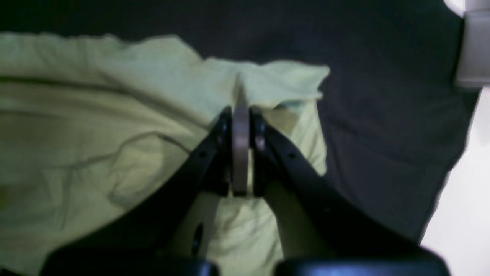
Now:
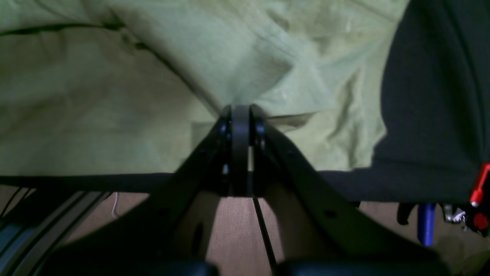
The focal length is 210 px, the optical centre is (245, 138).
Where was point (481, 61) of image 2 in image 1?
[369, 214]
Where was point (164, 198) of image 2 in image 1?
on the gripper
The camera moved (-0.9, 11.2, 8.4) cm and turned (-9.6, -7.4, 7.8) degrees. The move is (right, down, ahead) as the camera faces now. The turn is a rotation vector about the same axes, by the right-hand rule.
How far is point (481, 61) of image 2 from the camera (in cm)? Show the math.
Match in image 1: (369, 214)
Lens distortion: too large to triangulate
Estimated depth ~ 20.8 cm
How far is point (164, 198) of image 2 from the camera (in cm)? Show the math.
Match in image 1: it moves with the camera, so can't triangulate
Estimated depth ~ 6.1 cm
